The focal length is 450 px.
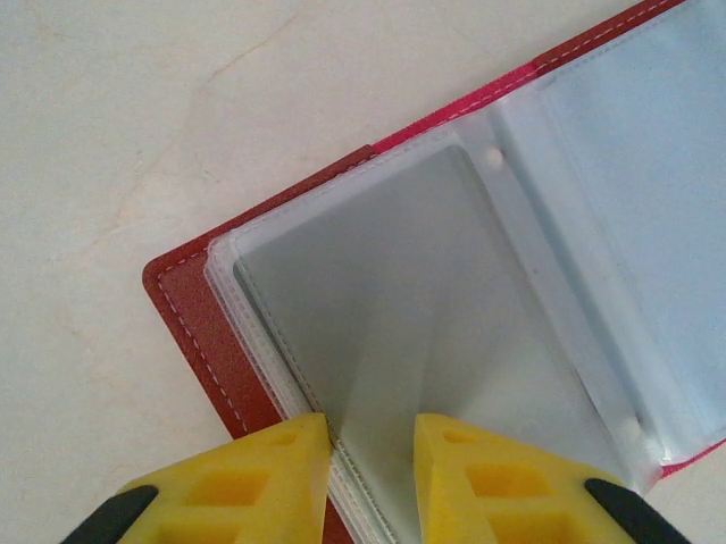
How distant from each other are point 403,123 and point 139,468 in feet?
0.33

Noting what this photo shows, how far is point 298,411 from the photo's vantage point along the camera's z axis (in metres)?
0.09

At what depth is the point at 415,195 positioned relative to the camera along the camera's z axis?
96 mm

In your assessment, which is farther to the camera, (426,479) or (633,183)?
(633,183)

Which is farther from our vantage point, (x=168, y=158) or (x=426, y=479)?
(x=168, y=158)

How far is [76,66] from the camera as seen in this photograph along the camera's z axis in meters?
0.10

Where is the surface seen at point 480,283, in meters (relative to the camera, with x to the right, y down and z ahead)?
(0.025, 0.002, 0.096)

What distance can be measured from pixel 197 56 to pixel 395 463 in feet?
0.34

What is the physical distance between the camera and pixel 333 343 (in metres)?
0.09

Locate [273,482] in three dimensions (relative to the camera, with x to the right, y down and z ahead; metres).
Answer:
(-0.013, 0.031, 0.065)

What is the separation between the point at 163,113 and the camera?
10.2 centimetres

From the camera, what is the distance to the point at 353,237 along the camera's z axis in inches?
3.71

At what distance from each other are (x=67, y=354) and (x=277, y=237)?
0.06 m

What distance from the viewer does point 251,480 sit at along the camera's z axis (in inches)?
2.76

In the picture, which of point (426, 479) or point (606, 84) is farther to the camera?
point (606, 84)

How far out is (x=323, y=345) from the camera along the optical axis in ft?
0.31

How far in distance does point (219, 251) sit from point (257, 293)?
0.01 meters

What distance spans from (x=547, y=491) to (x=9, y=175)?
0.12 metres

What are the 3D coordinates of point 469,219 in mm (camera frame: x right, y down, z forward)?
(23, -11, 97)

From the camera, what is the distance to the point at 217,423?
0.10 meters

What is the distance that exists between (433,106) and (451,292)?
0.05 meters
